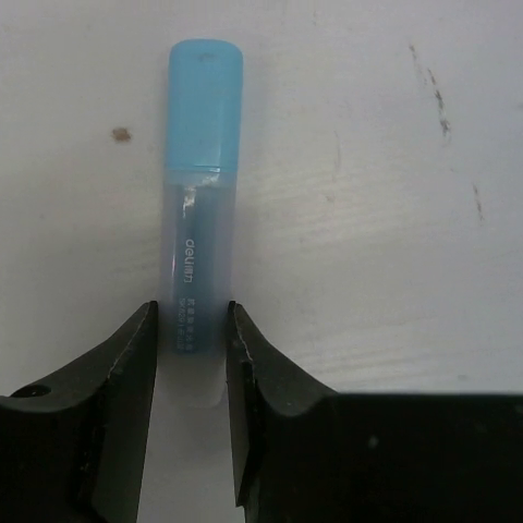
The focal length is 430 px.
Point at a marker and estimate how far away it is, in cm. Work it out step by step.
Location: (205, 68)
Endpoints: (192, 385), (207, 39)
Size in pixels = √((207 - 192)² + (385 - 39)²) = 346 px
True size ≈ 11.1 cm
Depth = focal length · true size / size in pixels = 430 · 11.1 / 346 = 13.8 cm
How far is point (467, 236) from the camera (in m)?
0.148
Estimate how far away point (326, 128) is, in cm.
14.6
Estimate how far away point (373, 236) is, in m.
0.148
